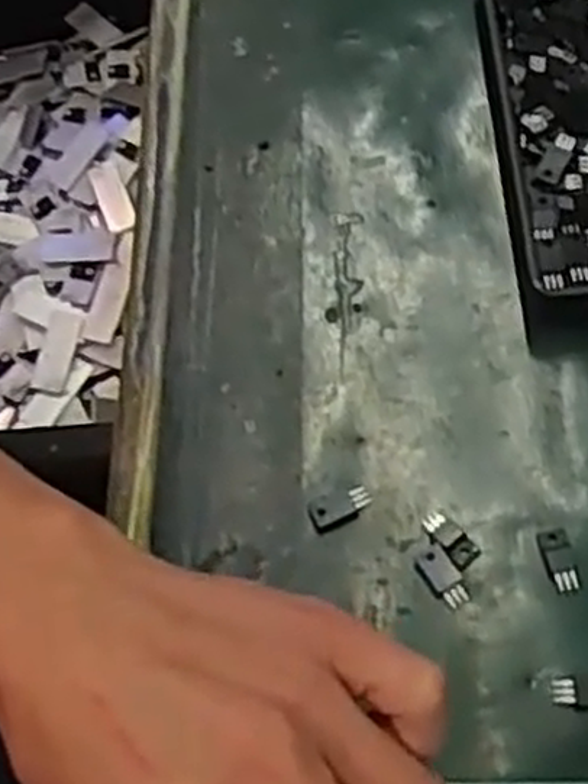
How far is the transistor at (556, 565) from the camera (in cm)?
38.9
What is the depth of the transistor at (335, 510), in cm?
40.6
